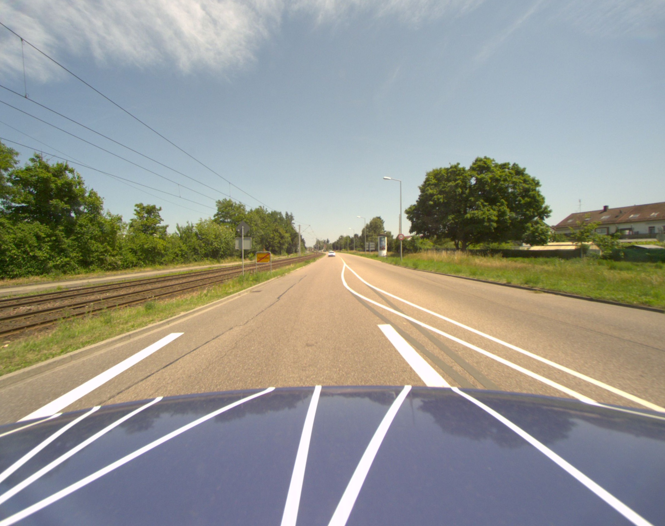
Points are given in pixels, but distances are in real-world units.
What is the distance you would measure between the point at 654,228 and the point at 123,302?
262ft

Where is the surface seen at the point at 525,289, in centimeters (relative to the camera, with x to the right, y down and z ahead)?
(755, 103, 1092)

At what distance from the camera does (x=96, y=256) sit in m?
20.2

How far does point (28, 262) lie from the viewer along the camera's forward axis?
15759 mm

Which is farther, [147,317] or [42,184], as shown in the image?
[42,184]

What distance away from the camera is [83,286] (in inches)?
573

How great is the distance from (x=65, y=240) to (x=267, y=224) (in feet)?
146

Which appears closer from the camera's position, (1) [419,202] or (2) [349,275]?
(2) [349,275]

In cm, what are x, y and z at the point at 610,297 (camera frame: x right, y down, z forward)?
(840, 104, 855)

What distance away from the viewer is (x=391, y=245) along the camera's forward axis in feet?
261

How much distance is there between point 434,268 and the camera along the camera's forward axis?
1901 centimetres

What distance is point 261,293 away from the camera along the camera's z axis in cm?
1117

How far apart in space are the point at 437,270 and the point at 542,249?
3100 centimetres

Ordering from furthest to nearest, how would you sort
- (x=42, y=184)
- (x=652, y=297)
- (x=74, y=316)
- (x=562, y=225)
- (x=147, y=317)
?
(x=562, y=225) → (x=42, y=184) → (x=652, y=297) → (x=74, y=316) → (x=147, y=317)

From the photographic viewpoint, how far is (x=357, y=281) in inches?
554

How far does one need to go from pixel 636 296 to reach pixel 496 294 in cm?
342

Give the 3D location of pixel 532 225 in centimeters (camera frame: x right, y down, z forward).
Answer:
(2555, -485, 3540)

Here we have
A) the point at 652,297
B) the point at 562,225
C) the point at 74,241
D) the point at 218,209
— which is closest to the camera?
the point at 652,297

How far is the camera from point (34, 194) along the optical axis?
17.4m

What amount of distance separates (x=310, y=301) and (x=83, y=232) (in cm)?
2045

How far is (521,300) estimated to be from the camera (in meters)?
9.24

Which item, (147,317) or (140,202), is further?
(140,202)

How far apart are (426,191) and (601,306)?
32.8 meters
